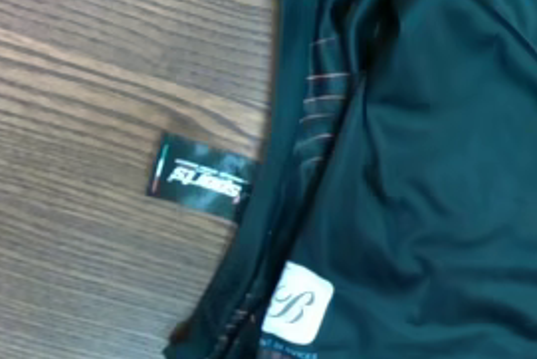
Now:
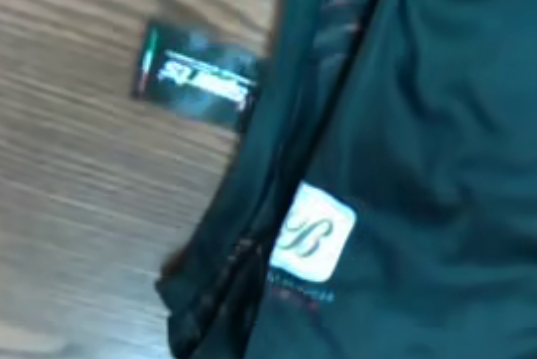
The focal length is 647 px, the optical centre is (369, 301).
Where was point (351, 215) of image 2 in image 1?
[330, 287]
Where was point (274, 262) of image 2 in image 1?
[266, 329]
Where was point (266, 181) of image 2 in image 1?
[258, 261]
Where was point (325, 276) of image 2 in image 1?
[310, 339]
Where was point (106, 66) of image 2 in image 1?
[119, 165]
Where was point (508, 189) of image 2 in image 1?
[457, 260]
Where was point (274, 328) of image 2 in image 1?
out of view
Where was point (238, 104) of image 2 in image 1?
[234, 198]
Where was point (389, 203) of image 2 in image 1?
[361, 276]
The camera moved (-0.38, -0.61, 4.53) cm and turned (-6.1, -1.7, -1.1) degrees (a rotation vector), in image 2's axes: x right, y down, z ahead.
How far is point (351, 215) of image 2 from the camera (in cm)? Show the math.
In image 1: (330, 287)
Lens distortion: small
Without the rotation = (330, 287) rotated by (6.1, 1.7, 1.1) degrees = (350, 217)
Shift in y = 217 − 215 = 2 px, too small to triangulate
Depth by eye ≈ 25.1 cm
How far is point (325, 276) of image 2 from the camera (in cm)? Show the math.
In image 1: (310, 339)
Lens distortion: small
Without the rotation = (310, 339) rotated by (6.1, 1.7, 1.1) degrees = (329, 269)
Shift in y = 269 − 276 = -7 px, too small to triangulate
Depth by eye ≈ 26.2 cm
